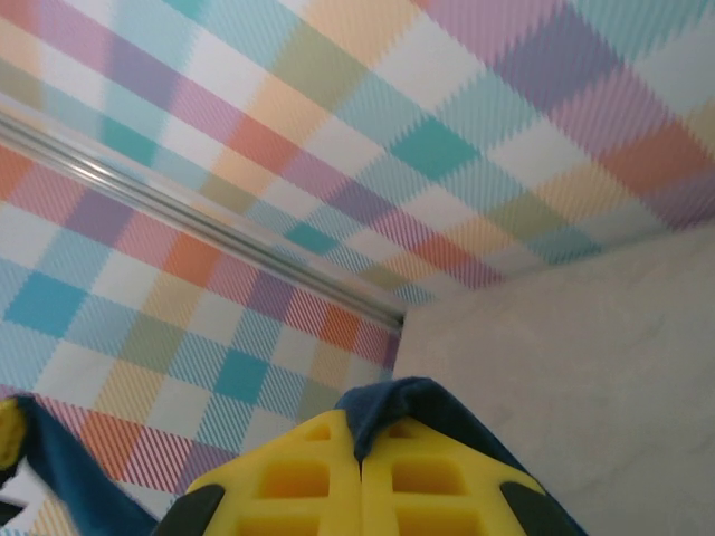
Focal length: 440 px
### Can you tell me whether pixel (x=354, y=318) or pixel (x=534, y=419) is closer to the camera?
pixel (x=534, y=419)

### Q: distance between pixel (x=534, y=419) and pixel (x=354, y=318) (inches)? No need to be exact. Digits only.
19

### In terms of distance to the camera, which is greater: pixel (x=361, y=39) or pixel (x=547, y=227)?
pixel (x=547, y=227)

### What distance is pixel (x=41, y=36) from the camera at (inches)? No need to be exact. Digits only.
22

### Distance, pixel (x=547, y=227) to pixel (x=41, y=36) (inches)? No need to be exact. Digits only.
28

